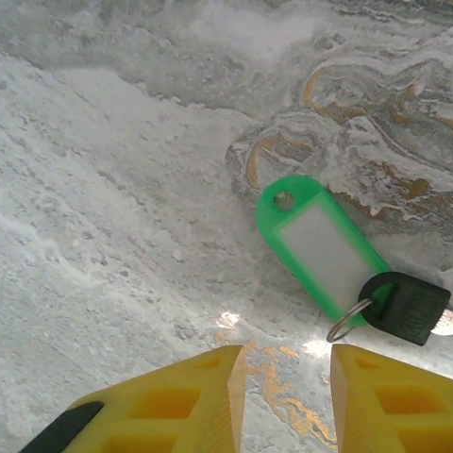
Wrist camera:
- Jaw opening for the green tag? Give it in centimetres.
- The estimated width of the green tag is 2.2 centimetres.
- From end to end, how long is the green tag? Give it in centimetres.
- The length of the green tag is about 3.9 centimetres.
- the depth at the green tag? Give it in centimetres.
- The green tag has a depth from the camera of 10.4 centimetres.
